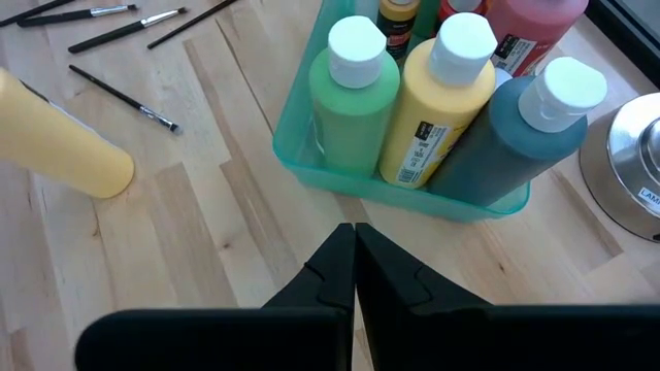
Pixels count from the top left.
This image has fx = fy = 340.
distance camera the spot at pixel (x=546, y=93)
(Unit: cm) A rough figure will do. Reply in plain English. The camera's distance to the spot at pixel (x=546, y=93) comes out to 14 cm.
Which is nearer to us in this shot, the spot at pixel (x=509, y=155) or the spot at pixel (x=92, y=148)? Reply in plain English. Of the spot at pixel (x=509, y=155) and the spot at pixel (x=92, y=148), the lower depth value goes to the spot at pixel (x=509, y=155).
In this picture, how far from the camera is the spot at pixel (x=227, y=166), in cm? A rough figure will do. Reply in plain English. In this image, the depth of the spot at pixel (x=227, y=166) is roughly 31 cm.
